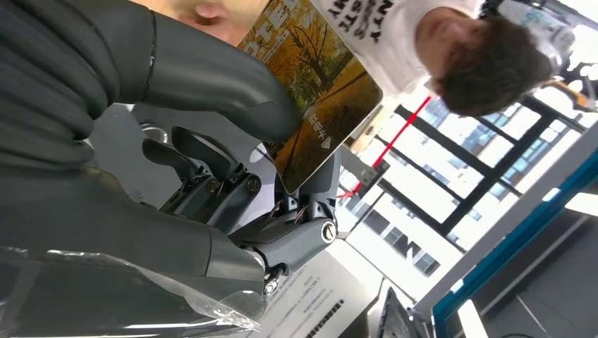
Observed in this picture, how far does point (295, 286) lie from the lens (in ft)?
16.639

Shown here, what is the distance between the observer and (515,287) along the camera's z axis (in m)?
2.871

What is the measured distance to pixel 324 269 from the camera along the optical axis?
193.77 inches

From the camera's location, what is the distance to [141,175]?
1.162 m

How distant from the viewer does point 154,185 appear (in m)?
1.163

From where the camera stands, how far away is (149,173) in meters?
1.171

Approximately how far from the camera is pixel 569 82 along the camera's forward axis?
1.500 m
